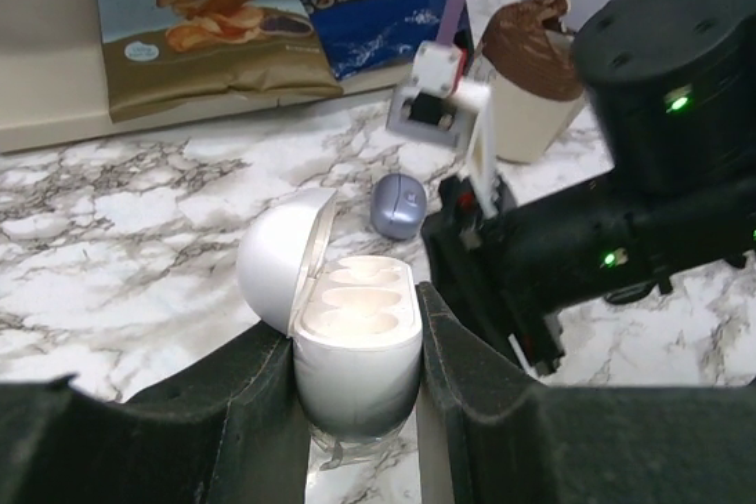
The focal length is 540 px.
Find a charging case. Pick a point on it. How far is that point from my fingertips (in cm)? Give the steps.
Where the fingertips would meet: at (366, 294), depth ~ 14.9 cm
Charging case: at (350, 316), depth ~ 9.9 cm
Forward = object depth - fingertip depth = 9.9 - 14.9 = -5.0 cm
Right of the fingertips ~ -0.1 cm
Down from the fingertips ~ -0.2 cm
Total distance = sqrt(forward**2 + right**2 + down**2) = sqrt((-5.0)**2 + (-0.1)**2 + (-0.2)**2) = 5.0 cm
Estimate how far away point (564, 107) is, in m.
0.517
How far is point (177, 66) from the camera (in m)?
0.454
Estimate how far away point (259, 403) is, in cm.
7.3
